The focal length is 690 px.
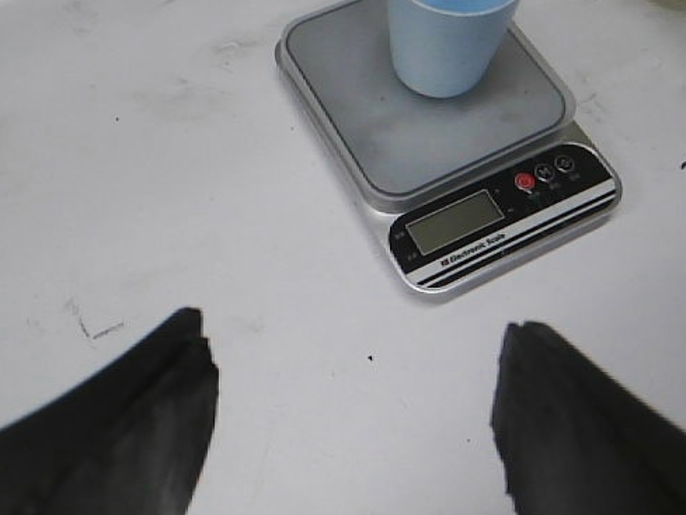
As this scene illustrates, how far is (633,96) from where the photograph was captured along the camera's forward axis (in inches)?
17.79

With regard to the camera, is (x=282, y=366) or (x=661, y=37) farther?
(x=661, y=37)

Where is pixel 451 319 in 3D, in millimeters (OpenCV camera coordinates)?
(61, 34, 387)

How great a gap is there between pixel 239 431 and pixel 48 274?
0.468 feet

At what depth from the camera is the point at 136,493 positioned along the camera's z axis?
0.295ft

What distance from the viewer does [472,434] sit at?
363 millimetres

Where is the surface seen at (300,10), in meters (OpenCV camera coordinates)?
(-0.030, -0.176, 0.481)

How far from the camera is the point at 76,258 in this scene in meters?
0.402

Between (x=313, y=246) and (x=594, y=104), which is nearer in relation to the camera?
(x=313, y=246)

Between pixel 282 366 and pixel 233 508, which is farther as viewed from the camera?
pixel 282 366

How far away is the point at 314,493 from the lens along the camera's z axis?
35.1cm

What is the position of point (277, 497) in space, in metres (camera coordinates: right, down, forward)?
(-0.032, 0.117, 0.351)

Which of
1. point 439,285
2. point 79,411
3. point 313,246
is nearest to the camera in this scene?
point 79,411

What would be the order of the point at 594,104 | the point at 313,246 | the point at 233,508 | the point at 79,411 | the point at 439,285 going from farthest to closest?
the point at 594,104, the point at 313,246, the point at 439,285, the point at 233,508, the point at 79,411

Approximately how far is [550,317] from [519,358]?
0.956 ft

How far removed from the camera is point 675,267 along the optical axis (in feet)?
1.315

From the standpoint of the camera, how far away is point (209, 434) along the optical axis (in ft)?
0.393

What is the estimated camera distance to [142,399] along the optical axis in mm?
90

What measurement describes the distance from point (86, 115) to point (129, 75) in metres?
0.040

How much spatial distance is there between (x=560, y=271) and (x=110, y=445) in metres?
0.353

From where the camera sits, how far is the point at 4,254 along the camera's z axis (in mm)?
404

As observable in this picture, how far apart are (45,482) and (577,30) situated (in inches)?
19.12

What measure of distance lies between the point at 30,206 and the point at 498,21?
28.9cm
